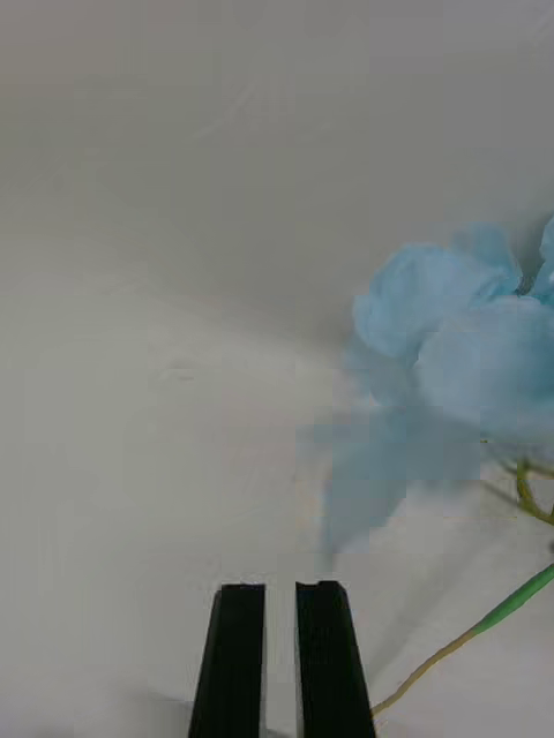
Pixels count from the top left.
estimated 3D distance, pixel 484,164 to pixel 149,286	12.4 cm
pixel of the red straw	no red straw visible
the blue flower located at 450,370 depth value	15.5 cm
